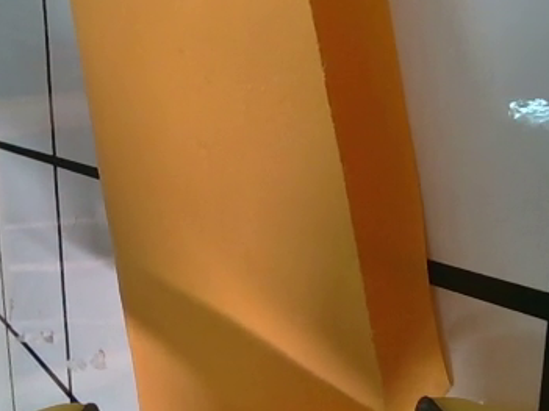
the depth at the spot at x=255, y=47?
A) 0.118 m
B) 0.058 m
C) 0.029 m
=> A) 0.118 m
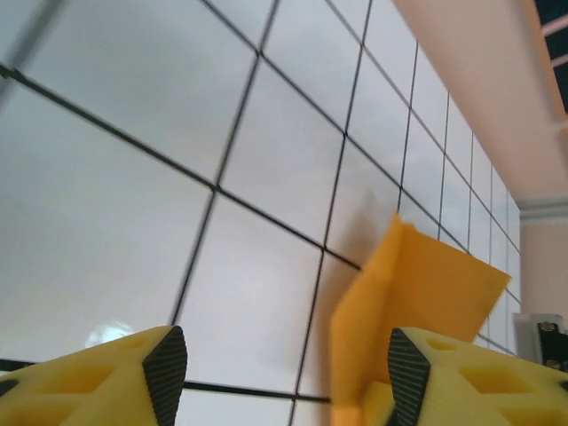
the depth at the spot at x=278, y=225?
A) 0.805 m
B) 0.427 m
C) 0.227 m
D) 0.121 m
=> C) 0.227 m
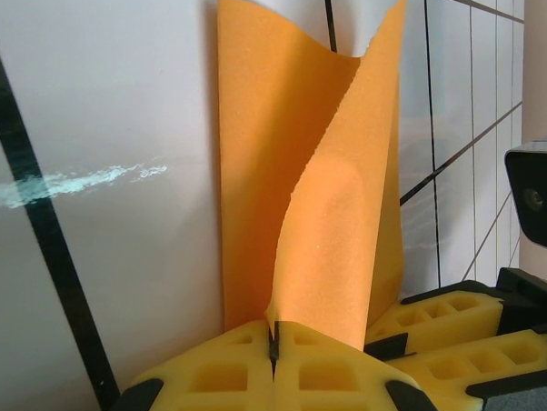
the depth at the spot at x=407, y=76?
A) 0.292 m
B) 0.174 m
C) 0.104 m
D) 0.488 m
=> B) 0.174 m
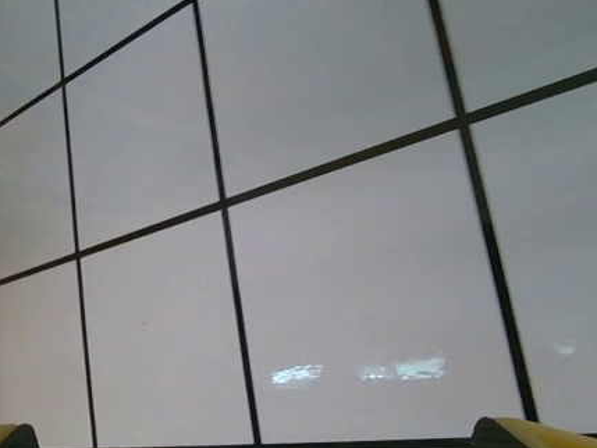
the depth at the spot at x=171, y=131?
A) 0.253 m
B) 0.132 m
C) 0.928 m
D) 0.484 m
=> A) 0.253 m
